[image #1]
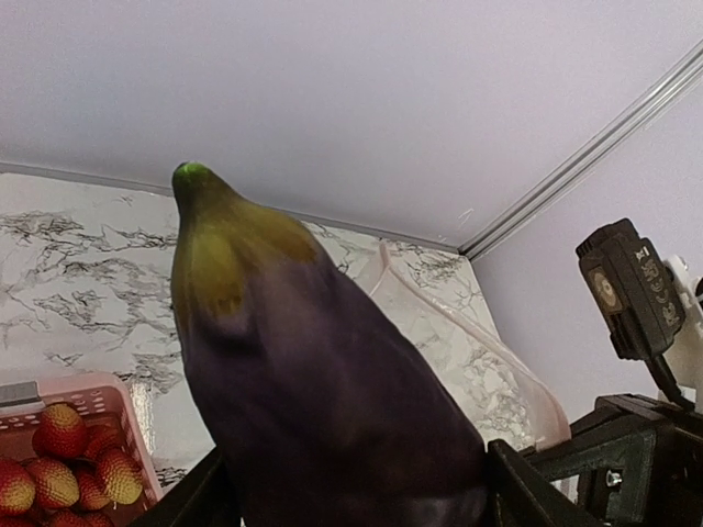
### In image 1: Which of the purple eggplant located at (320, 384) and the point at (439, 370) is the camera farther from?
The point at (439, 370).

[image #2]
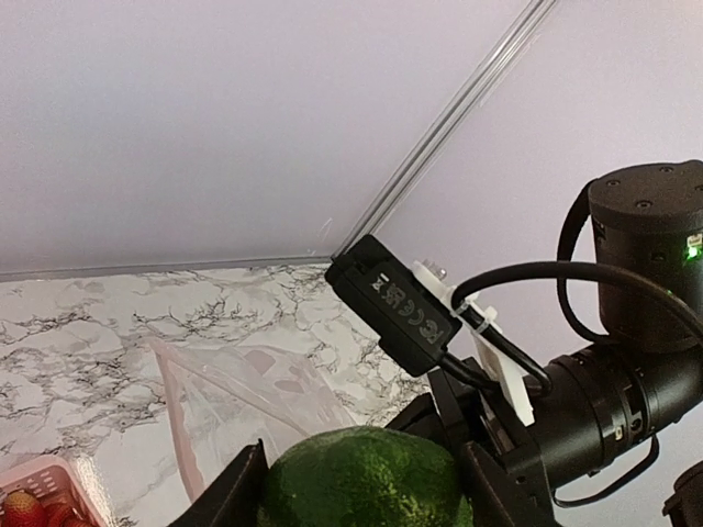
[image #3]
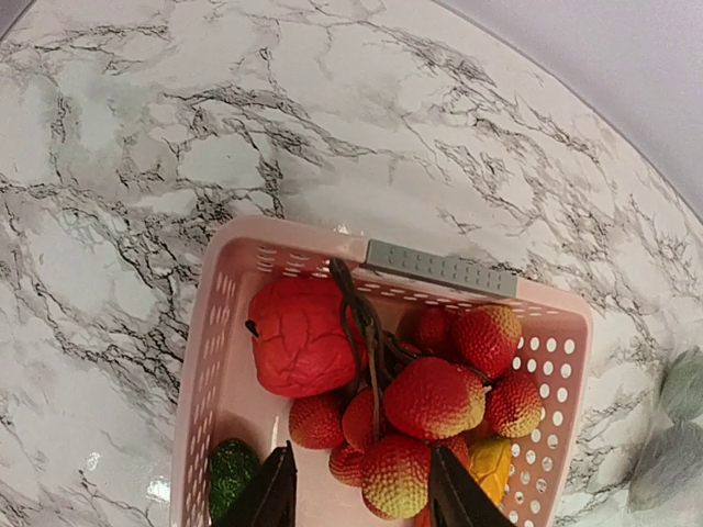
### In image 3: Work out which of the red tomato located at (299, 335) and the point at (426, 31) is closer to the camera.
The red tomato located at (299, 335).

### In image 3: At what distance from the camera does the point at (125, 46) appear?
8.4 inches.

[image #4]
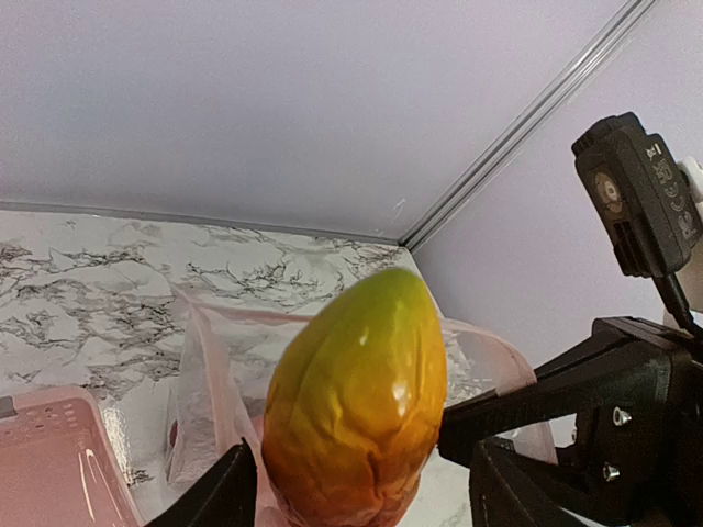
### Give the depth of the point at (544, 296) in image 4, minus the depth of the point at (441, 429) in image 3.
17.7 inches.

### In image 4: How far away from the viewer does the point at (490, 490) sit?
3.0 inches.

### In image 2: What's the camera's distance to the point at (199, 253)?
22.5 inches.

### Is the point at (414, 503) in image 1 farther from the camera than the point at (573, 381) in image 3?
Nope.

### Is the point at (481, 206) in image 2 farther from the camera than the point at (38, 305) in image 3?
Yep.

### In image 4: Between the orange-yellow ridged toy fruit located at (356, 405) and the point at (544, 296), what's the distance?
24.0 inches.

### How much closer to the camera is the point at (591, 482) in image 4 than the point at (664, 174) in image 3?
10.8 inches.

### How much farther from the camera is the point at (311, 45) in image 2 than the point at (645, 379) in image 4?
12.5 inches.

